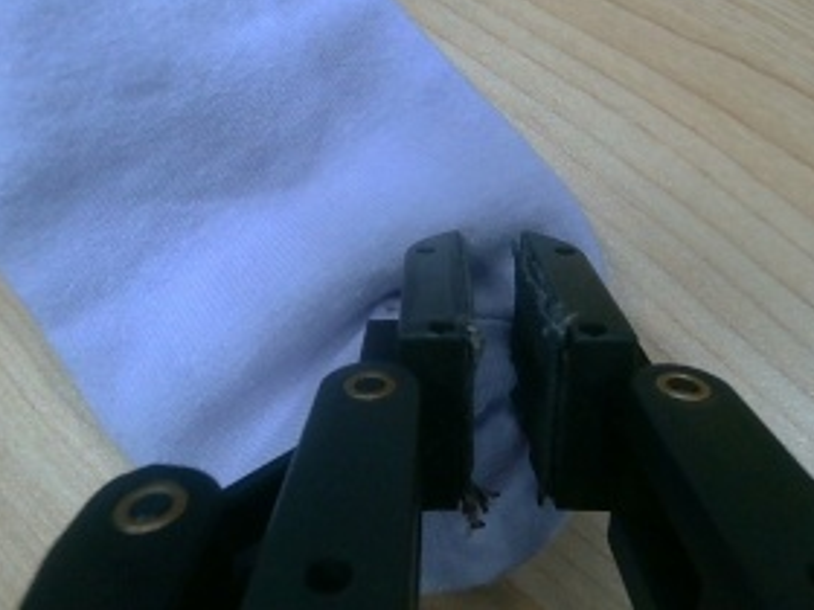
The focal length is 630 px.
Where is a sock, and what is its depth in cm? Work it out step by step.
Position in the image: (199, 114)
Edge pixels: (52, 344), (418, 30)
Size in pixels = sqrt((418 - 52)^2 + (344 - 30)^2) = 482 px
Real size ≈ 8.7 cm
Depth = focal length * real size / size in pixels = 630 * 8.7 / 482 = 11.4 cm
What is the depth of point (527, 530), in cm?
8.5
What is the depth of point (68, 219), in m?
0.10
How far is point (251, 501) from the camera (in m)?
0.06
